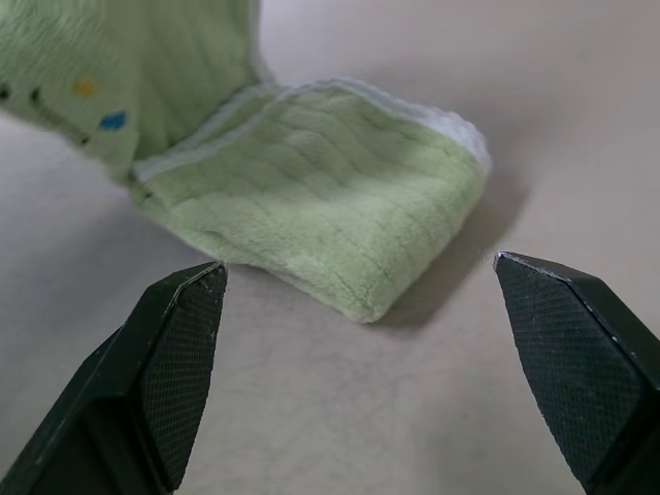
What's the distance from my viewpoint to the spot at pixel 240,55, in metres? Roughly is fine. 0.24 m
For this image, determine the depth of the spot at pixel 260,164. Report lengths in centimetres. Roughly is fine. 20 cm
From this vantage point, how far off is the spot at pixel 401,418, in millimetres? 134 mm
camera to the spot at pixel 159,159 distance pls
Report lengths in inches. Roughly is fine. 8 in
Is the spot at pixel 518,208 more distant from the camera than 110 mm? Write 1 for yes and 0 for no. 1
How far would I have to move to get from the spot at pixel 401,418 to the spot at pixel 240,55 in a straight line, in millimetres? 210 mm
